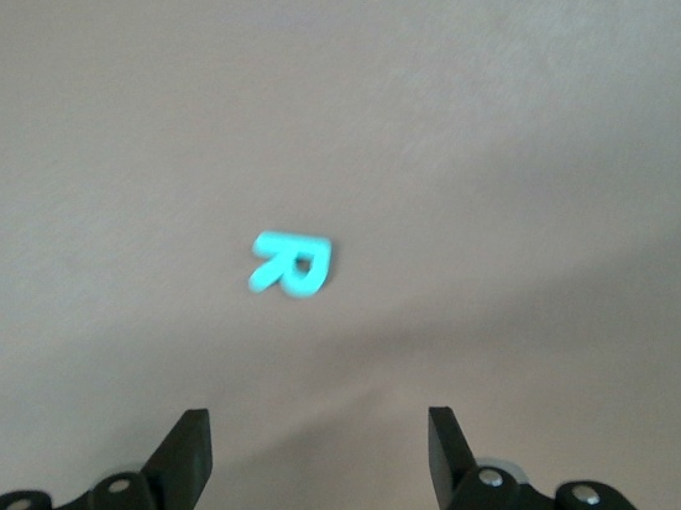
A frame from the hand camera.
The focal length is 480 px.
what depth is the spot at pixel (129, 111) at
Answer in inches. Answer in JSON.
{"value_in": 8.8}
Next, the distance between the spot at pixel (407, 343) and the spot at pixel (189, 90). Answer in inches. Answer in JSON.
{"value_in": 6.2}
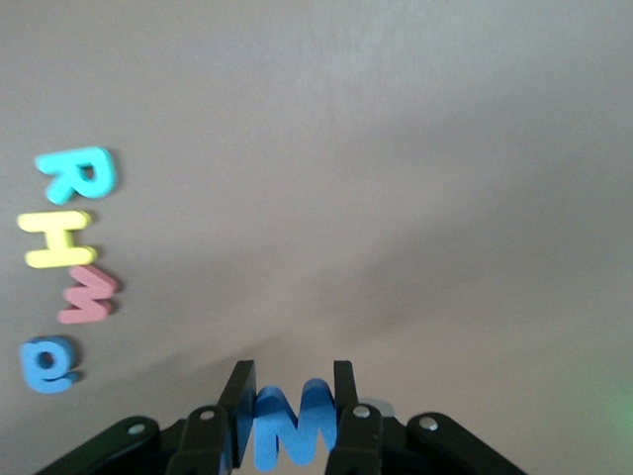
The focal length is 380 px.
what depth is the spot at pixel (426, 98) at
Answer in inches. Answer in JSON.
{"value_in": 9.3}
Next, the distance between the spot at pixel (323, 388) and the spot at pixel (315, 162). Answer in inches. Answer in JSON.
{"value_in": 5.2}
